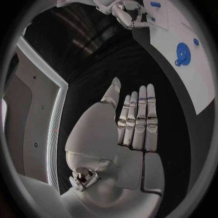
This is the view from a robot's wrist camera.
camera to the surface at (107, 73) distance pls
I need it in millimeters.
roughly 977 millimeters

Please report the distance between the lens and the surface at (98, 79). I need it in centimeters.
roughly 104.6 centimeters

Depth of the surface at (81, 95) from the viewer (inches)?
roughly 45.9 inches

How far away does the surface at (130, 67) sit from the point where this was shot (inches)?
roughly 31.0 inches

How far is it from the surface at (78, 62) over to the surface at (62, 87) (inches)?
roughly 36.5 inches

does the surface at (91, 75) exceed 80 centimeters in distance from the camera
yes

